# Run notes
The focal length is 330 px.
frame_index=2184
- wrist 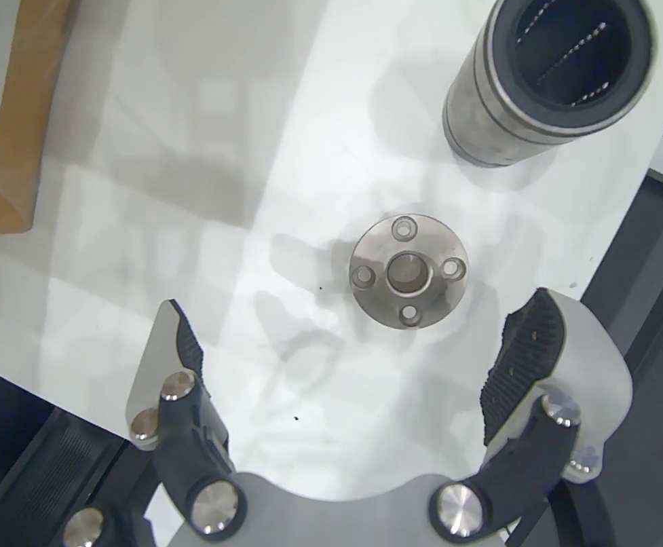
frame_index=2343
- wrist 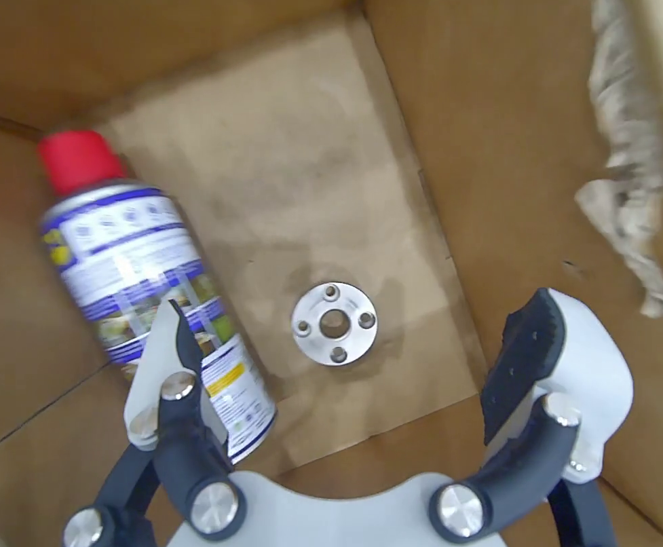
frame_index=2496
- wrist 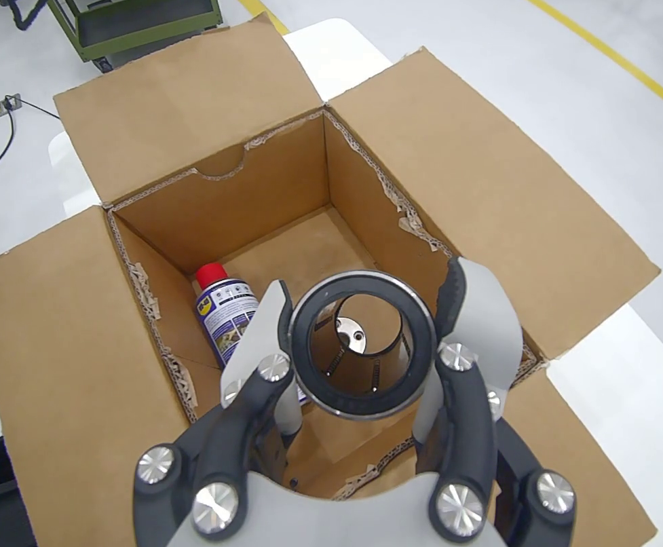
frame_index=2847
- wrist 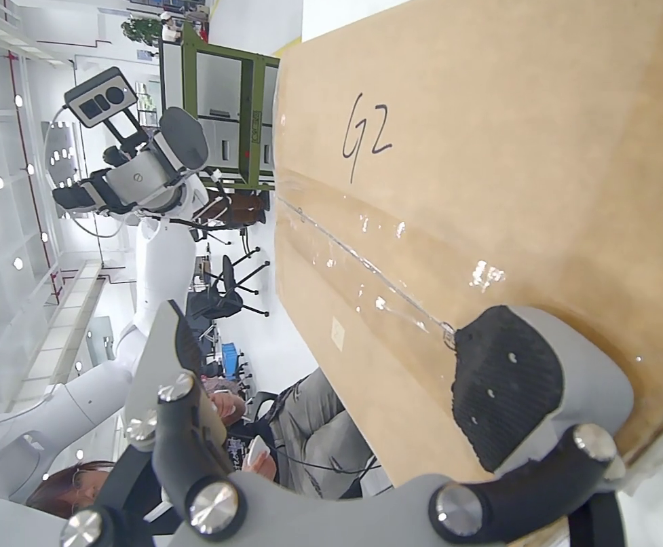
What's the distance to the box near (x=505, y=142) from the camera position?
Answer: 100 mm
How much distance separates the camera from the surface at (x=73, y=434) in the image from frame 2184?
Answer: 607 mm
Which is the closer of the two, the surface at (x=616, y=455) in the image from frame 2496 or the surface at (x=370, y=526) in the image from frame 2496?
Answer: the surface at (x=370, y=526) in the image from frame 2496
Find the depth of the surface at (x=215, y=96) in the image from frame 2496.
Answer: 319 mm
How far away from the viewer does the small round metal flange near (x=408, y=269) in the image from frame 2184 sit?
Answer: 155 mm
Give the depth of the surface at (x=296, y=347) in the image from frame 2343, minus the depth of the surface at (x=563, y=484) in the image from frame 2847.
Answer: 178 mm
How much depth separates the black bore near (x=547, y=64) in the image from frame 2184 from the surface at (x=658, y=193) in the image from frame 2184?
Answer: 509 mm
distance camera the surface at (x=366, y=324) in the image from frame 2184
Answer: 183 mm
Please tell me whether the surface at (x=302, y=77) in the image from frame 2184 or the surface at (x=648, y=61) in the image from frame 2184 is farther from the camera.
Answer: the surface at (x=302, y=77) in the image from frame 2184
